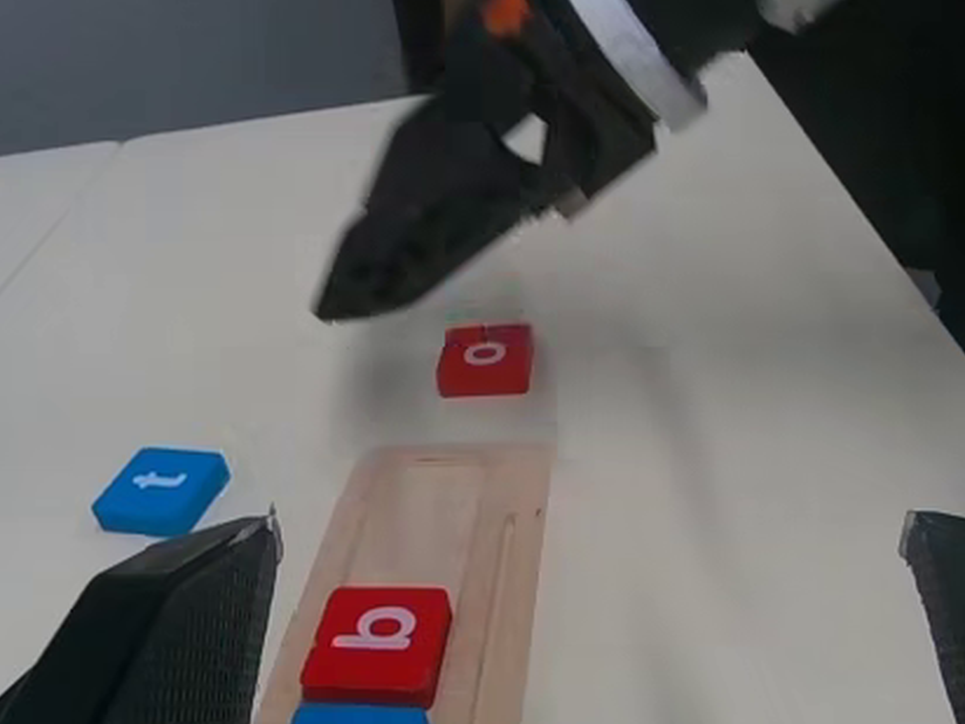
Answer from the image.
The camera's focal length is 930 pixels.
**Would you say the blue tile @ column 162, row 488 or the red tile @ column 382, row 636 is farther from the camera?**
blue tile

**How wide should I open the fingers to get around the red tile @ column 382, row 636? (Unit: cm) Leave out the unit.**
3.4

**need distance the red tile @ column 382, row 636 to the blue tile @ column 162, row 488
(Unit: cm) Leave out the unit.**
10.9

